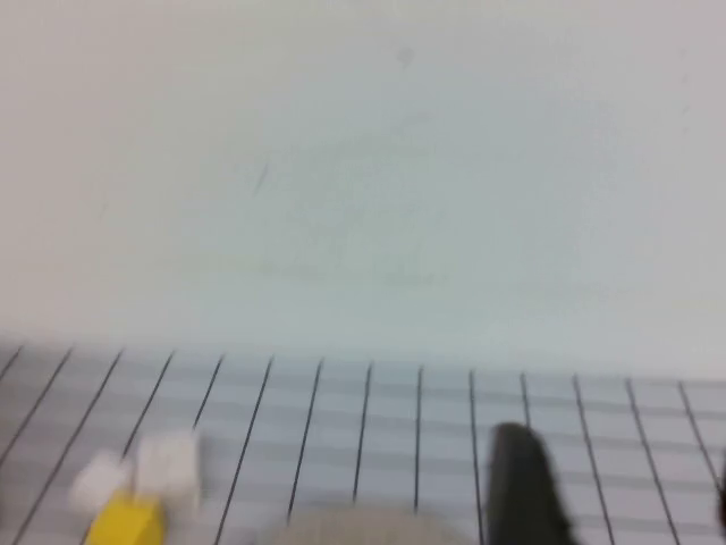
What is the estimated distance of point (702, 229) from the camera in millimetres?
571

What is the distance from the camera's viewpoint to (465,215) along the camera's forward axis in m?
0.57

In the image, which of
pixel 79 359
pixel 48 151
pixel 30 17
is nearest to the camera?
pixel 30 17

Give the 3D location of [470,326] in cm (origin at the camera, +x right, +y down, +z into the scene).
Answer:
(10.2, 3.7, 64.4)

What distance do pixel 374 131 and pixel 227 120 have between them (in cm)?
11.6

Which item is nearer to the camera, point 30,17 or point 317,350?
point 30,17

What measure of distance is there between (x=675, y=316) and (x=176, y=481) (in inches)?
17.74

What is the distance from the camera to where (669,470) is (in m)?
0.58

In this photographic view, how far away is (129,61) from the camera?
0.52 metres

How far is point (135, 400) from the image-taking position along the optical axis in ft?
2.02

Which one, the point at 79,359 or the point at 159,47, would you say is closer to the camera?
the point at 159,47

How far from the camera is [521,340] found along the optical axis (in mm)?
650

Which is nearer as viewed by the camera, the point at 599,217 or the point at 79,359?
the point at 599,217

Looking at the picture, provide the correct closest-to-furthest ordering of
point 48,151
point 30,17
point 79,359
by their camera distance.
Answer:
point 30,17 < point 48,151 < point 79,359

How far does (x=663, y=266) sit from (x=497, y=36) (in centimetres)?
25.1

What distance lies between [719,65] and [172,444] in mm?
492

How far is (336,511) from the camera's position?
0.53 m

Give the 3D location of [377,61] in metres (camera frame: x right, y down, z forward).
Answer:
(0.012, -0.165, 0.504)

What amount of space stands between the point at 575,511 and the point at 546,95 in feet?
1.04

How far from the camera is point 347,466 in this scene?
22.20 inches

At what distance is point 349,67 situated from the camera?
0.51m

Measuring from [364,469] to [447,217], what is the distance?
0.22 m

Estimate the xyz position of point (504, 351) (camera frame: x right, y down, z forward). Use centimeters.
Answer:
(13.7, 6.1, 65.9)
